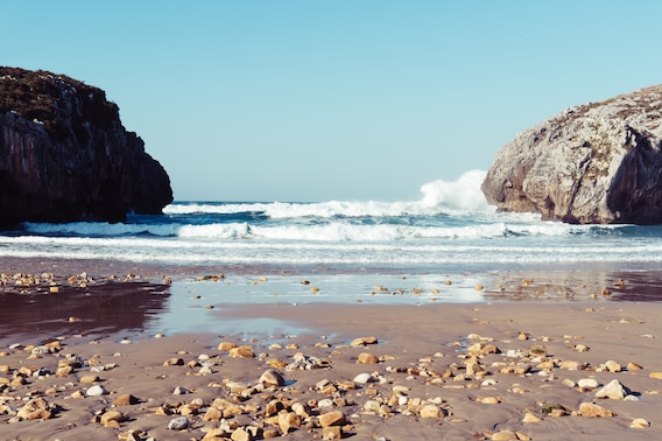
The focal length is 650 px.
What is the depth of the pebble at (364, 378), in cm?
468.4
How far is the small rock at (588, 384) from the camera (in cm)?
445.3
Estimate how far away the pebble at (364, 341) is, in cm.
623.8
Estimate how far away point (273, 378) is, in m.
4.56
